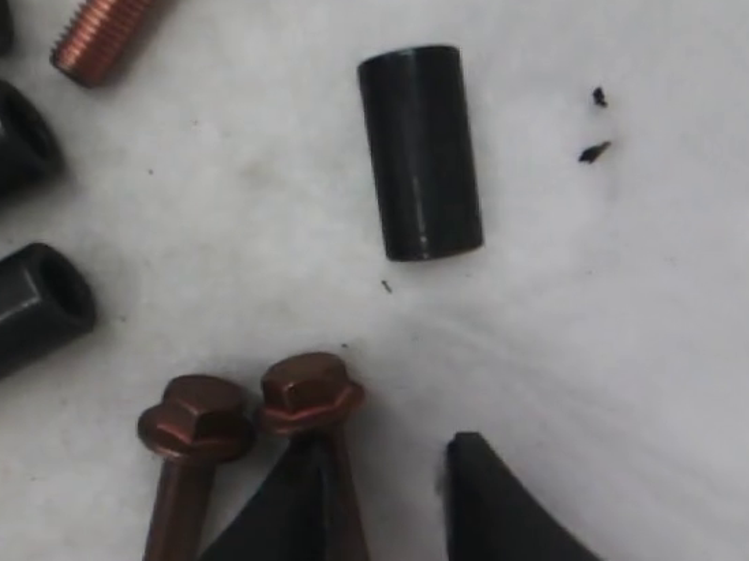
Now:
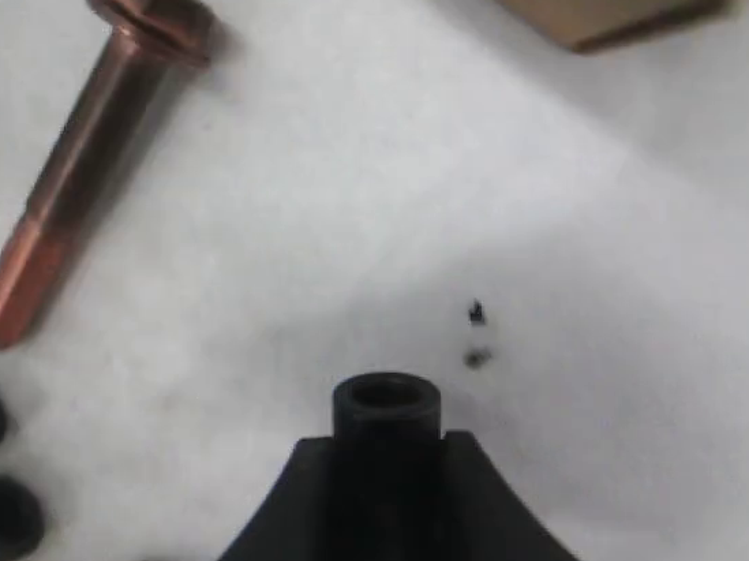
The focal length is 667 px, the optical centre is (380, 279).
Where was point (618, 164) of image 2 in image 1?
out of view
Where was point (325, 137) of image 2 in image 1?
out of view
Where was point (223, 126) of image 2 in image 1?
out of view
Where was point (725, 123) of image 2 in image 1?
out of view
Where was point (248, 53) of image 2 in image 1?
out of view
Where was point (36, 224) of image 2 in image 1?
out of view
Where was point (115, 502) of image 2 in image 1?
[178, 297]
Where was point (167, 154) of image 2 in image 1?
out of view
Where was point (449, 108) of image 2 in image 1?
out of view
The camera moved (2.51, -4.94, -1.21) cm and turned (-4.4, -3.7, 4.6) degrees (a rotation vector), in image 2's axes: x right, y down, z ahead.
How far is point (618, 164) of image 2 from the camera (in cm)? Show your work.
In image 1: out of view, so can't triangulate
Depth by eye ≈ 11.9 cm
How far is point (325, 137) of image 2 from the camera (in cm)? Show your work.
In image 1: out of view, so can't triangulate
Depth by eye ≈ 11.6 cm
